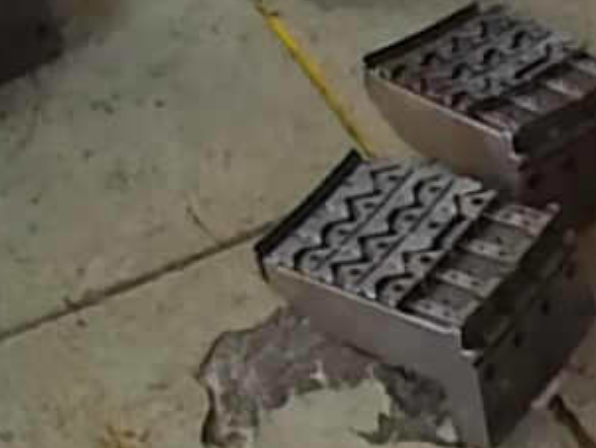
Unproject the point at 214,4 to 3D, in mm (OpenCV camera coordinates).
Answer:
(-49, -127, 643)

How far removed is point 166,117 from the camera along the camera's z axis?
0.588 m

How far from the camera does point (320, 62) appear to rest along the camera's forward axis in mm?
617

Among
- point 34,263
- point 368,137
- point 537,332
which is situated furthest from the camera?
point 368,137

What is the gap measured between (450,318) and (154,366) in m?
0.138

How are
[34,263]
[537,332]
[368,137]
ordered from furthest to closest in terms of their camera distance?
[368,137], [34,263], [537,332]

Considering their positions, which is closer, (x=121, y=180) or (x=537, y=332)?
(x=537, y=332)

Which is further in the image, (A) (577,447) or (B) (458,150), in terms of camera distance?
(B) (458,150)

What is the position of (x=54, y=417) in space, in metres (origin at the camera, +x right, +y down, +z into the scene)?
(-0.106, 0.084, 0.485)

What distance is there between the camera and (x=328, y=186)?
1.758 ft

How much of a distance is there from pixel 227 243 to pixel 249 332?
5.0 centimetres

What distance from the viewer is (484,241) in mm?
485

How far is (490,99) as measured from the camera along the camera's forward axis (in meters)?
0.535

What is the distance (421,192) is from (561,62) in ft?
0.344

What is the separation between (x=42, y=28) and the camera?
59.6 cm

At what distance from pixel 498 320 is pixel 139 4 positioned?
29.9 cm

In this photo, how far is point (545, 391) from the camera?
50.0 cm

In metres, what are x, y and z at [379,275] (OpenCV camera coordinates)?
(0.035, 0.022, 0.478)

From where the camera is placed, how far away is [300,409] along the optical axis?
1.621 ft

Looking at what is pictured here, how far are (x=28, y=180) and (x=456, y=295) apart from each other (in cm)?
23.0

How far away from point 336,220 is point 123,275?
10.5 centimetres

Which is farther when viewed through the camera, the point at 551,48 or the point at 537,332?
the point at 551,48

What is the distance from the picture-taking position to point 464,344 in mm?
451
